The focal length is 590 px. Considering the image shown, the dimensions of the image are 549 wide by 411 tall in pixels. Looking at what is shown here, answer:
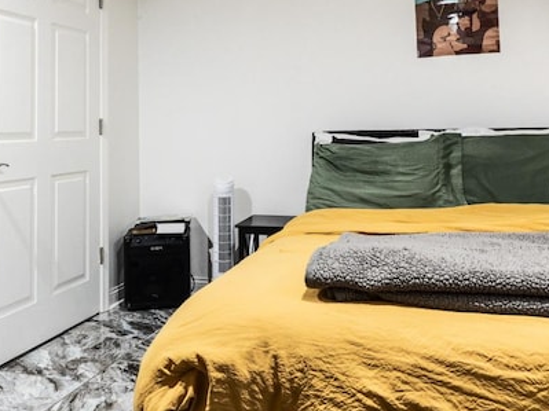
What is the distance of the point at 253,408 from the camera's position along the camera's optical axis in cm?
115

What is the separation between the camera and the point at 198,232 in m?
3.89

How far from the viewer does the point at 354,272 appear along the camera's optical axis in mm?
1313

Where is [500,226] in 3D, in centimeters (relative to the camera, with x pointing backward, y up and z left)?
(-215, -7, -79)

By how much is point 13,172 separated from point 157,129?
1.32m

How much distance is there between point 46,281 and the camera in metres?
2.94

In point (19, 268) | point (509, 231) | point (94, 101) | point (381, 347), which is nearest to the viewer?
point (381, 347)

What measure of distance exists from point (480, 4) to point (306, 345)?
2785 millimetres

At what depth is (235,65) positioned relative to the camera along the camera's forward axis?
3.71 meters

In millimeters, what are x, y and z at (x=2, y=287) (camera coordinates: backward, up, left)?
(-2629, -385, 1267)

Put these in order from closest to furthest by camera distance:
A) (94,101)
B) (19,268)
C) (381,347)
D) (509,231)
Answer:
(381,347) < (509,231) < (19,268) < (94,101)

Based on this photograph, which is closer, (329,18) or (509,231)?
(509,231)

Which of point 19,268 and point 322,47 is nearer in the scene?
point 19,268

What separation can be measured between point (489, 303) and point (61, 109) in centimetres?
250

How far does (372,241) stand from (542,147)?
5.01 ft

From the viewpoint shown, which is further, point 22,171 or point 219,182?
point 219,182

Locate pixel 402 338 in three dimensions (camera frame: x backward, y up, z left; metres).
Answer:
(-1.14, -0.25, -0.24)

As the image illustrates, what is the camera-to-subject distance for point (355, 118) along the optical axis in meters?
3.54

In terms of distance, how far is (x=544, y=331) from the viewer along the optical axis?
3.74 ft

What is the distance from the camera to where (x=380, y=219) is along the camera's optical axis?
7.98 ft

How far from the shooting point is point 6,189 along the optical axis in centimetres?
265

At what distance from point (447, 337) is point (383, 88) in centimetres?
256

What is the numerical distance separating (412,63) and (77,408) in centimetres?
255
